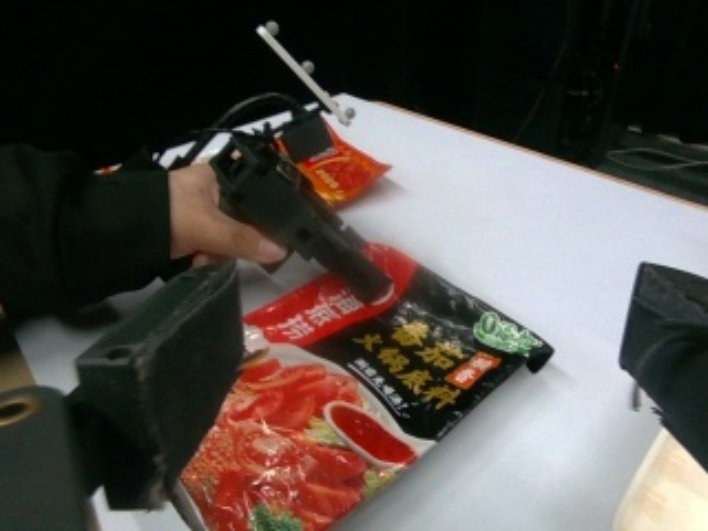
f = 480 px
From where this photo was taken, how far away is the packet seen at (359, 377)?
The packet seen at (359, 377) sits about 27.5 cm away.
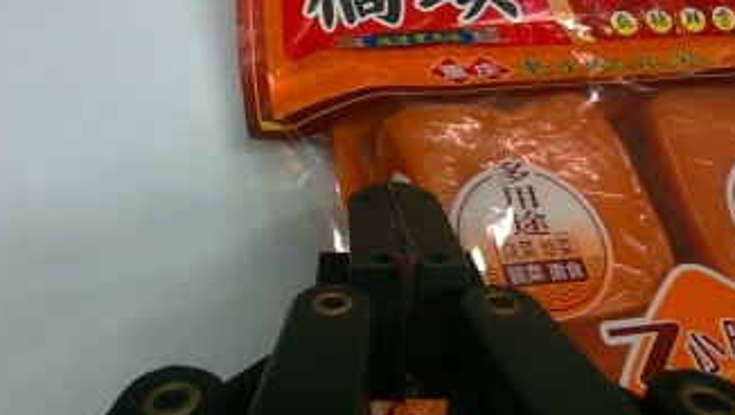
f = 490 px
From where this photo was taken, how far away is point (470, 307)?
Point (470, 307) sits about 6.8 cm away.
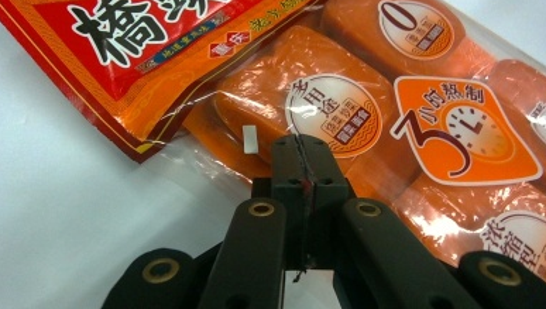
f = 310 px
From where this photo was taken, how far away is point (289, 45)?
Point (289, 45) sits about 11.7 cm away.
